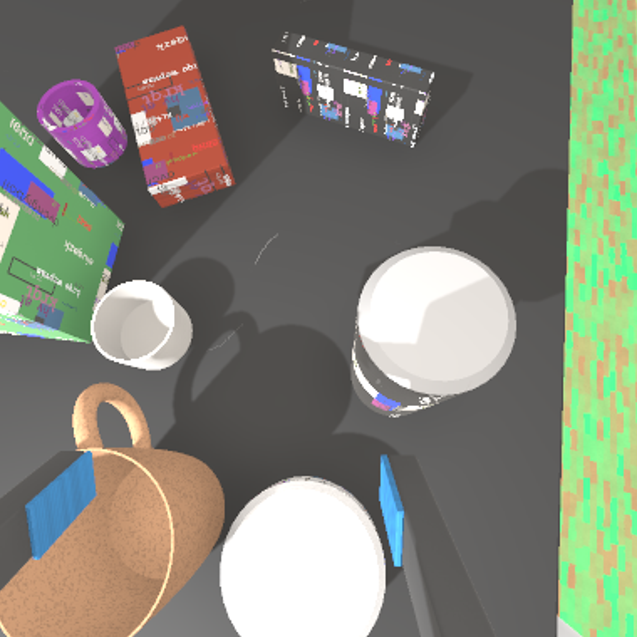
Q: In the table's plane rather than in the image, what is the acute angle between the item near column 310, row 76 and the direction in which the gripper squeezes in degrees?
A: 24
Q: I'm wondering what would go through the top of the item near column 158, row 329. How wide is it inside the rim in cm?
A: 4.9
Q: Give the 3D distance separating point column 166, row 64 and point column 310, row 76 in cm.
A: 12.1
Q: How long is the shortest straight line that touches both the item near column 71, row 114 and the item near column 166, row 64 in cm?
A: 1.4
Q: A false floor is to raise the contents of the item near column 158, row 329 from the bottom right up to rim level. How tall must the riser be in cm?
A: 2.9
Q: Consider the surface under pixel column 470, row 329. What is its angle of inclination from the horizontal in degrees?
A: 0
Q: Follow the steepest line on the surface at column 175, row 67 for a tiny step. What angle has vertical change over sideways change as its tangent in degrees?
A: 0
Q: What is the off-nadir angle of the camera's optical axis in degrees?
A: 17
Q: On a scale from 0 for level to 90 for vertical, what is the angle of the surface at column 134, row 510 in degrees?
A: 0
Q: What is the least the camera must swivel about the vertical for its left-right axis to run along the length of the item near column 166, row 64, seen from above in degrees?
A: 72
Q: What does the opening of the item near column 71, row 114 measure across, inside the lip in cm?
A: 3.8
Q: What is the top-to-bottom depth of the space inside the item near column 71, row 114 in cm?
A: 3.3
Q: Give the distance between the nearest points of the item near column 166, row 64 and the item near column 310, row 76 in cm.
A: 5.4
